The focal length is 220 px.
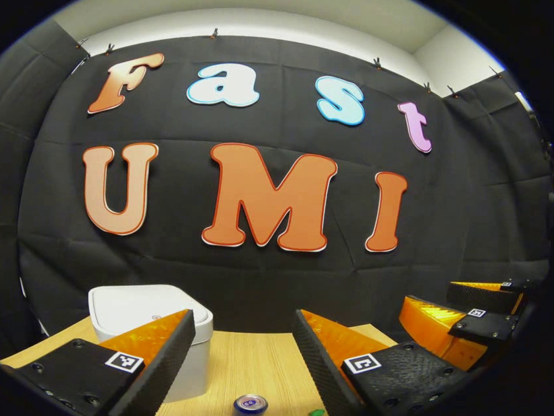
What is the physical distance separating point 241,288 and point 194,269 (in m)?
0.156

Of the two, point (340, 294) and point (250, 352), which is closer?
point (250, 352)

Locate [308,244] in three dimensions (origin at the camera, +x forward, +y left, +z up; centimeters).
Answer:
(61.3, -9.5, -12.2)

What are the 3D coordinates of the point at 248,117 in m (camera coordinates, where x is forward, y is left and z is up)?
(0.601, 0.080, 0.320)

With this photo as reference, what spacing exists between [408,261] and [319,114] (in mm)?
697

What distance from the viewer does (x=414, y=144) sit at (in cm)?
71.1

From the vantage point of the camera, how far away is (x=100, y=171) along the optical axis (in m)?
0.507

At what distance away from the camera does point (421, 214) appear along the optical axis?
2.306ft

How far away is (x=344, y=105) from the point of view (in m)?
0.664

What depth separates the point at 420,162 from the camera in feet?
2.357

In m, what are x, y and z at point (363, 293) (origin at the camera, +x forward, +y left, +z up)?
(0.667, -0.325, -0.343)

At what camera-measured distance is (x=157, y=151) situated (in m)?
0.541

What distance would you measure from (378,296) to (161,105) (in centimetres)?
110.1

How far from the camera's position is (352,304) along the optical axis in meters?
0.662

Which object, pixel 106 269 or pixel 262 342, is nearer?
pixel 106 269

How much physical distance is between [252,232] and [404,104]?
91.6cm

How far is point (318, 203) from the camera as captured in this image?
623mm

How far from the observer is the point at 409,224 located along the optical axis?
27.46 inches

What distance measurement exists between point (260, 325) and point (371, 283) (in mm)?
426

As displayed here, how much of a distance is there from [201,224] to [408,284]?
2.734 ft
